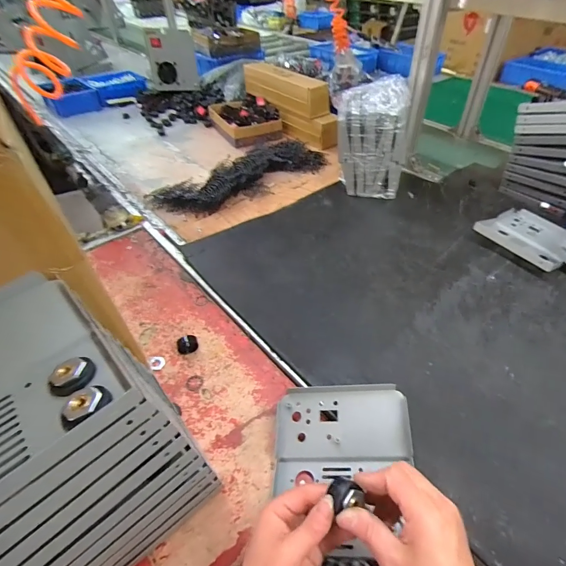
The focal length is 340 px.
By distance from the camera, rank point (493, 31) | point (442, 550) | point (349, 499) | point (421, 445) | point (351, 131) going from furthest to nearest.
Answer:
point (493, 31)
point (351, 131)
point (421, 445)
point (349, 499)
point (442, 550)

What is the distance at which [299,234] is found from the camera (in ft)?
2.36

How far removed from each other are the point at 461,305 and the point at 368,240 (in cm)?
23.4

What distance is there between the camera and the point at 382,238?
68.9 centimetres

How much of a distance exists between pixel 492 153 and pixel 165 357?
3.337 ft

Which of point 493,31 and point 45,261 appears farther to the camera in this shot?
point 493,31

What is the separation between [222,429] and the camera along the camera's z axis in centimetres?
43.7

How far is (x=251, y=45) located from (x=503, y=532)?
182.5 cm

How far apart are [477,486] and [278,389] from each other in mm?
260

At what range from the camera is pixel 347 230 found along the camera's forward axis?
0.71m

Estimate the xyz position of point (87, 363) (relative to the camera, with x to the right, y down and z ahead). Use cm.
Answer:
(-14.5, 6.2, 27.3)

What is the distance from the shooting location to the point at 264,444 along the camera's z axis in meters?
0.42

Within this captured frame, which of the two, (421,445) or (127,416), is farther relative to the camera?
(421,445)

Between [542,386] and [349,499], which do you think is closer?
[349,499]

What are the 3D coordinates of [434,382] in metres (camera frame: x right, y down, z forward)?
(0.206, 0.135, 0.433)

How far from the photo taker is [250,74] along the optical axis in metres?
1.12

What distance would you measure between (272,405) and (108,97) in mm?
1276

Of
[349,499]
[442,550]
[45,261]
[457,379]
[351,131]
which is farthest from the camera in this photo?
[351,131]

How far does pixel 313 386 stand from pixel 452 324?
238 mm

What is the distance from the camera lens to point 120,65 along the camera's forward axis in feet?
6.81

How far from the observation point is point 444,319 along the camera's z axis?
505mm

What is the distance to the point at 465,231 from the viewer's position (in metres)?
0.67

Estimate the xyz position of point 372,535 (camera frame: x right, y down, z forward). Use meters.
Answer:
(0.069, 0.190, 0.243)
